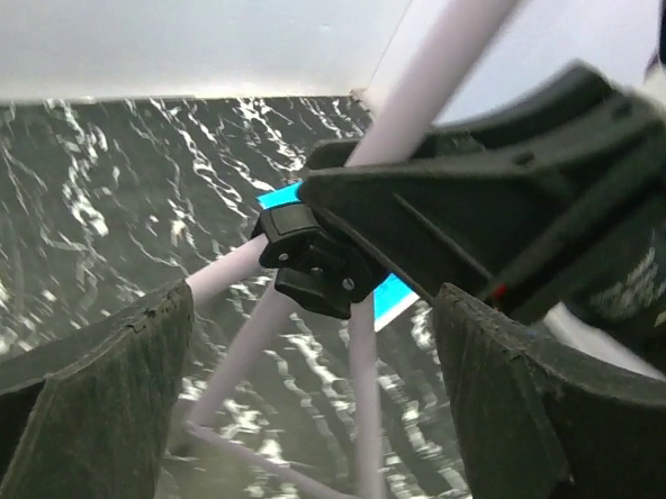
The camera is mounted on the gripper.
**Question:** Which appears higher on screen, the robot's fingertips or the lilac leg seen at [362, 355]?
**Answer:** In the image, the robot's fingertips appear higher than the lilac leg seen at [362, 355].

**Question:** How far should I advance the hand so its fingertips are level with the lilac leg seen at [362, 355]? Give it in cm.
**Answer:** Still 2.1cm.

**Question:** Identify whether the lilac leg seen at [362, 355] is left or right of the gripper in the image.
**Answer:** Confirmed: right.

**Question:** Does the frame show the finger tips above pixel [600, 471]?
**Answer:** Yes.

